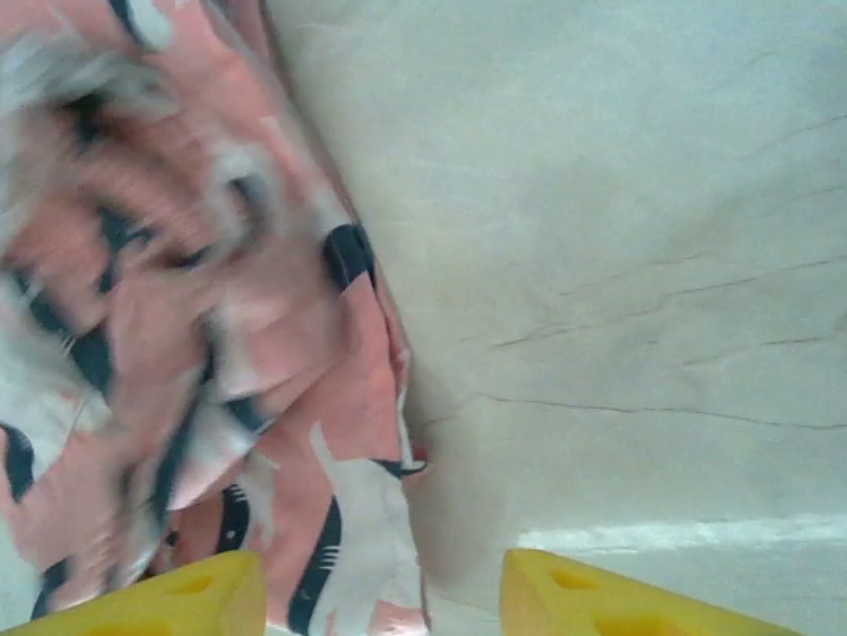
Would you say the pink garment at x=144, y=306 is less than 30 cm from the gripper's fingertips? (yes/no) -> yes
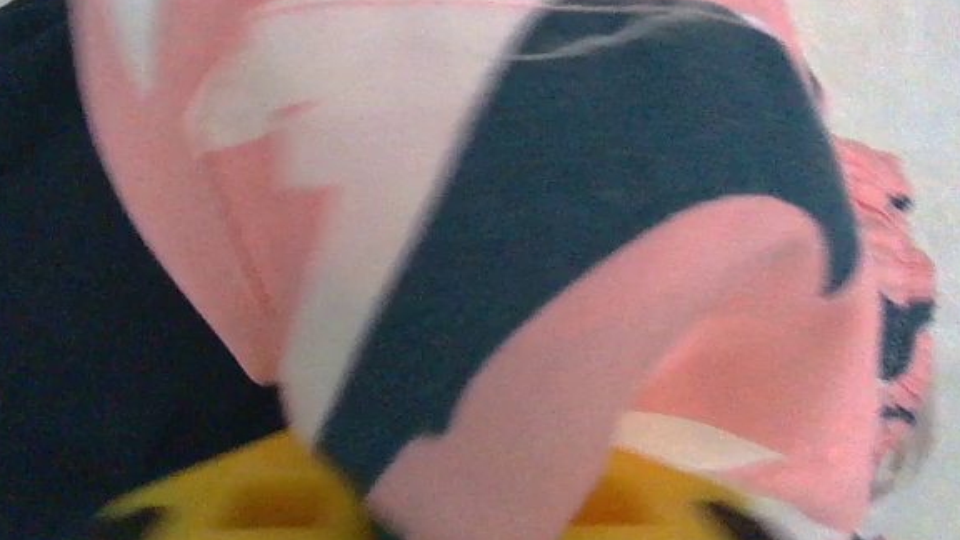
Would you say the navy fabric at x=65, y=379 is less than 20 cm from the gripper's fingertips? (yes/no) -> yes
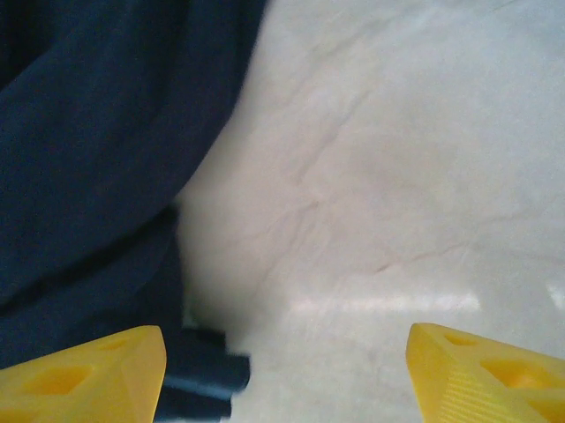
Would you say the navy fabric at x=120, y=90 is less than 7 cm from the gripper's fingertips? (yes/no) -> no
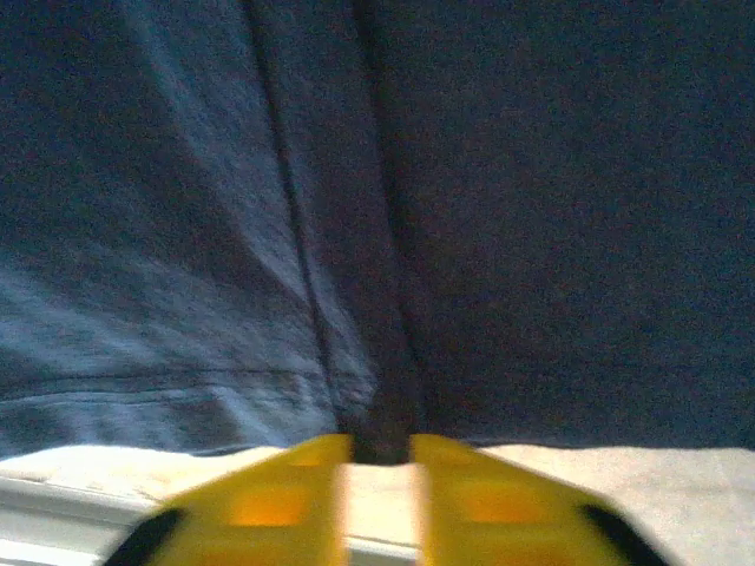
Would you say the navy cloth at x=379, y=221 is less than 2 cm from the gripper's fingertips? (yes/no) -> no
